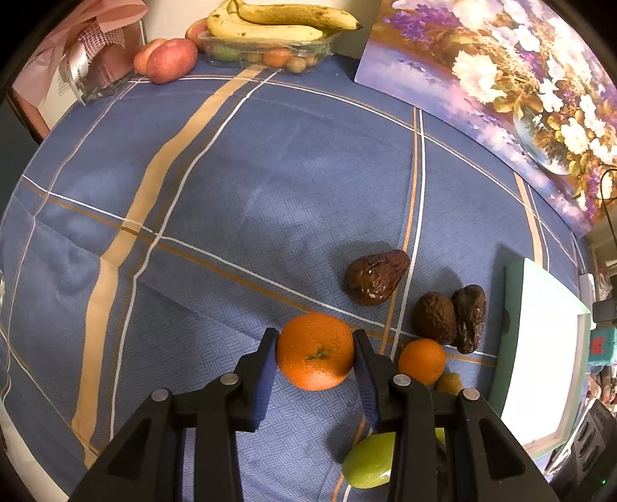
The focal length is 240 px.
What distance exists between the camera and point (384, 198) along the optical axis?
0.191 m

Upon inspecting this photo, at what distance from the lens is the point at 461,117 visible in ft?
0.760

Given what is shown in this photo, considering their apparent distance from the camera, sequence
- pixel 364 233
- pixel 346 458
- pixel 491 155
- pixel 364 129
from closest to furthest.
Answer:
pixel 346 458
pixel 364 233
pixel 364 129
pixel 491 155

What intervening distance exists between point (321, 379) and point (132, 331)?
0.143m

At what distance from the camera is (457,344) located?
159 millimetres

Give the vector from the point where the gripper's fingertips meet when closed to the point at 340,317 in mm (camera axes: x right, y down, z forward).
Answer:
(20, -3, 32)

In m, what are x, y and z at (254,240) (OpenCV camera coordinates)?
(-0.041, -0.022, 0.166)

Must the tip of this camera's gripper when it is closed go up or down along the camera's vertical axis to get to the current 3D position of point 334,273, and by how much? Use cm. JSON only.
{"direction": "up", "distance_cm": 3.3}

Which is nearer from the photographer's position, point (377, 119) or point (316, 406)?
point (316, 406)

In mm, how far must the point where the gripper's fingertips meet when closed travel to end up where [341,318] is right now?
38

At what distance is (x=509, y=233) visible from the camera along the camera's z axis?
0.208 meters

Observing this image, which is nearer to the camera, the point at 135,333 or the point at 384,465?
the point at 384,465

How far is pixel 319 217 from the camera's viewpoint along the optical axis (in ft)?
0.583

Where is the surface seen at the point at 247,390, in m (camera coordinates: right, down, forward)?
(-0.022, 0.041, 0.072)

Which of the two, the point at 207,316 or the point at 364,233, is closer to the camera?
the point at 207,316

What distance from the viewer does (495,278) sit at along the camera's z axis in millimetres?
192

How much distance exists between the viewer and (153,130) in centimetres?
18.0

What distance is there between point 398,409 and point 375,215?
152 mm

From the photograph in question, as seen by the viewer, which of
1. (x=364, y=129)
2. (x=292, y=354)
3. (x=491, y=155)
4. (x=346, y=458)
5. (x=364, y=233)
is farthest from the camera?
(x=491, y=155)

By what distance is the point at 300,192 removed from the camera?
181 mm

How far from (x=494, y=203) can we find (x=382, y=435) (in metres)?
0.276

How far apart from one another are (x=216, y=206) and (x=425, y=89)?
300 millimetres

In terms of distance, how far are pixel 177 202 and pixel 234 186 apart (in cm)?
5.0

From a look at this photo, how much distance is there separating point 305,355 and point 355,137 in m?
0.205

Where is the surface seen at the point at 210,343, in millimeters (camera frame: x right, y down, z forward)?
(-69, 49, 144)

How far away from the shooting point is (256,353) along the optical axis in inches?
3.67

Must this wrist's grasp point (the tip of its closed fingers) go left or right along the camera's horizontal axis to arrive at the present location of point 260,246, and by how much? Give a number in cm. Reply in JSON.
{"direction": "left", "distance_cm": 3.7}
